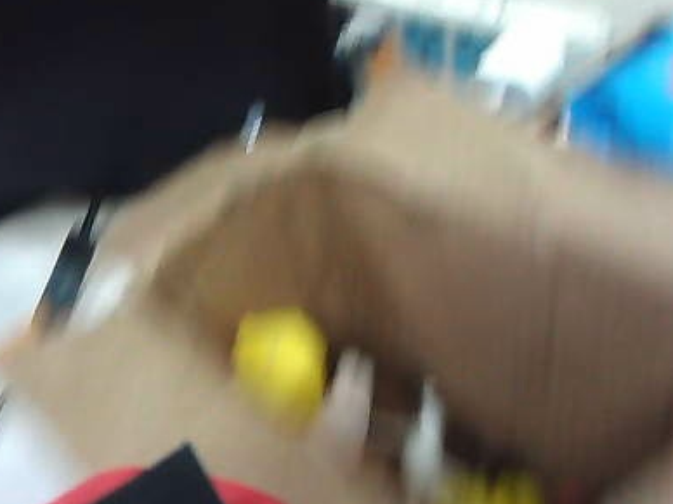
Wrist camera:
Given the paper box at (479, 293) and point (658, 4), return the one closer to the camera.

It looks like the paper box at (479, 293) is nearer.

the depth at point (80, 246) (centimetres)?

It's about 51.8 cm away.

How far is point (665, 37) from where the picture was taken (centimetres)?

I'd say 35.9 cm.

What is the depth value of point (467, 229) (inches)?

Looks like 11.6 in.

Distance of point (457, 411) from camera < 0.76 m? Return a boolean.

True

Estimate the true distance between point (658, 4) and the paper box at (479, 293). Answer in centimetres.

Estimated: 28.8 cm.

